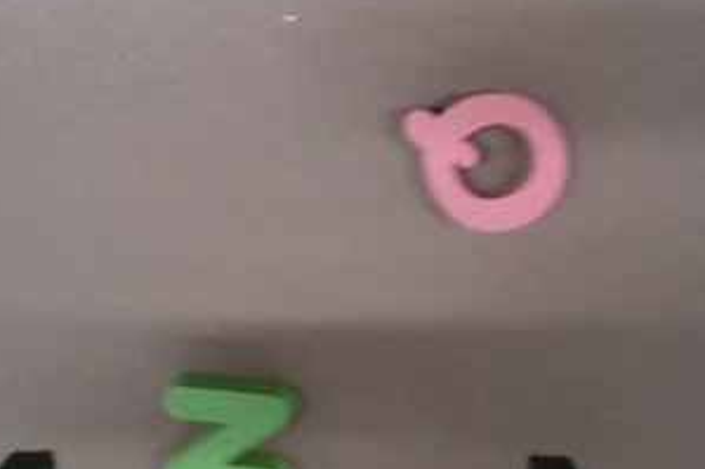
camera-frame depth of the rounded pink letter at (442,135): 21 cm.
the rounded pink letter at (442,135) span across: 3 cm.
